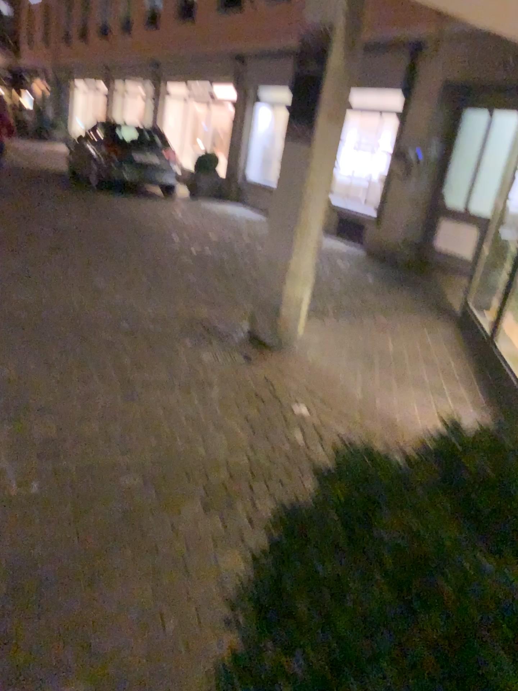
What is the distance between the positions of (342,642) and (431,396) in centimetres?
304

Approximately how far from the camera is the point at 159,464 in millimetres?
2414

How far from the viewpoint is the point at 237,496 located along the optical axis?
7.46ft

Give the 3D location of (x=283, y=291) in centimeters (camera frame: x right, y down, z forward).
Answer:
(17, -31, 388)

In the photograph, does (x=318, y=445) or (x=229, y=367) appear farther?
(x=229, y=367)

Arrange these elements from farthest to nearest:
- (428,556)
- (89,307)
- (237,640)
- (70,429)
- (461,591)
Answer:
(89,307) → (70,429) → (237,640) → (428,556) → (461,591)

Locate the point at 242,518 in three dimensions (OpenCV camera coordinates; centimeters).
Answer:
(-6, 67, 215)

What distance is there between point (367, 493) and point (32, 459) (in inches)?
72.4

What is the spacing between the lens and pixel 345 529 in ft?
2.72

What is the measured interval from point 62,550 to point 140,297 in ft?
9.95

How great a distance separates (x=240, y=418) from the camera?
2916 mm

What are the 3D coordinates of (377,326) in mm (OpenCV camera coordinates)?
(1012, -96, 4863)

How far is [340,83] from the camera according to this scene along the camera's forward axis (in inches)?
137

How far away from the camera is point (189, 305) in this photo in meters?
4.66

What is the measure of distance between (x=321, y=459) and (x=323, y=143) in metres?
2.00

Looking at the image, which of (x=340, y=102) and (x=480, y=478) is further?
(x=340, y=102)

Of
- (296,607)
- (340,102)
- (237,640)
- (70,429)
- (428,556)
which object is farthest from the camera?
(340,102)

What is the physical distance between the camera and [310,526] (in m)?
0.90

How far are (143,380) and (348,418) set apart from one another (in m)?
1.14

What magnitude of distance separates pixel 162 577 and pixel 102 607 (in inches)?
8.1

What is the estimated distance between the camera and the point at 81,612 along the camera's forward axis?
164 centimetres

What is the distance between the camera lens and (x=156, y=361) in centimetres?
344

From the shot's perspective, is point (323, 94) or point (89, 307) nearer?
point (323, 94)
